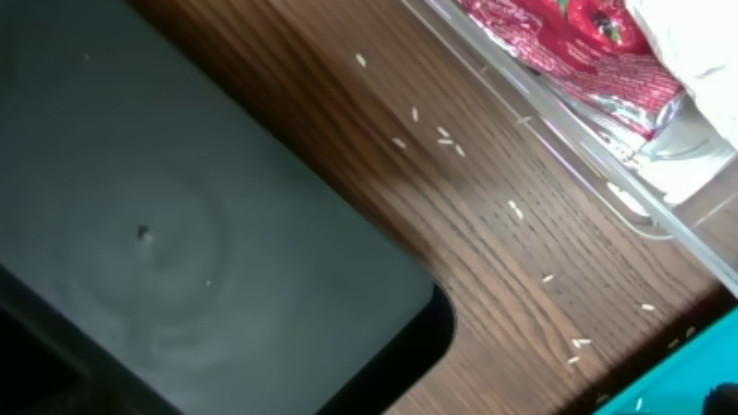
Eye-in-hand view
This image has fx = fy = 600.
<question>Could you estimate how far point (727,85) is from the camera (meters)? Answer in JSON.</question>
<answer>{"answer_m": 0.213}</answer>
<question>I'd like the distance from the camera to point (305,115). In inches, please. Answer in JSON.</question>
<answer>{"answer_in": 11.1}</answer>
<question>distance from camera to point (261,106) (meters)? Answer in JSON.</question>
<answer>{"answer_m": 0.284}</answer>
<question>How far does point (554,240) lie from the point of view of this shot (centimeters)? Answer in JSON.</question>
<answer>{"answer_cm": 28.1}</answer>
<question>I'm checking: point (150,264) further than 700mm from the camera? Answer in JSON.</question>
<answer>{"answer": false}</answer>
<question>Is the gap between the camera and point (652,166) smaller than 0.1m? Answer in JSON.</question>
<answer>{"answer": false}</answer>
